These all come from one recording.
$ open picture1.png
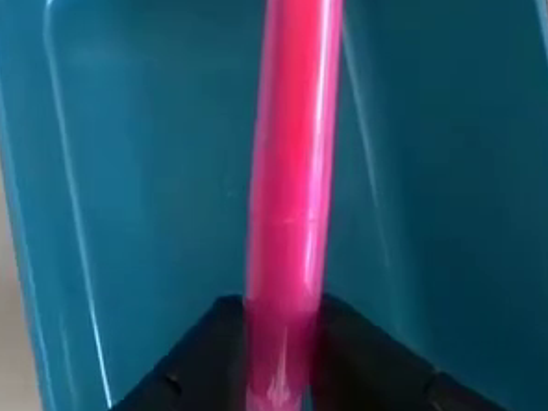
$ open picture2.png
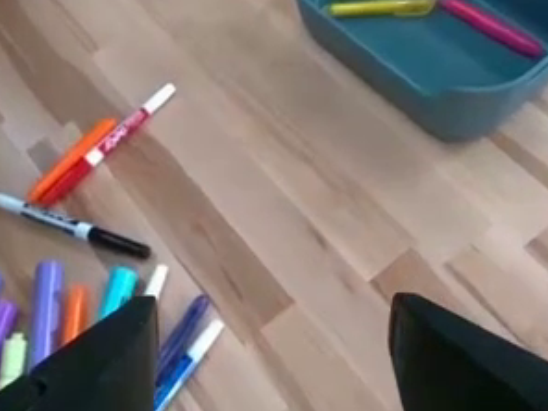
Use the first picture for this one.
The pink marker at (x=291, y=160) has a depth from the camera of 3.5 inches.
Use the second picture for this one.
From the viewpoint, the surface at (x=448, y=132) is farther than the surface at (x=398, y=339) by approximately 12.5 inches.
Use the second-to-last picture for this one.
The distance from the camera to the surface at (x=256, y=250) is 3.7 inches.
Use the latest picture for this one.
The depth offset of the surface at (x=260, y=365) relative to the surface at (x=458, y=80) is -3.3 inches.
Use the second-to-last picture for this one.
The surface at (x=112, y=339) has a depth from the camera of 7.8 inches.
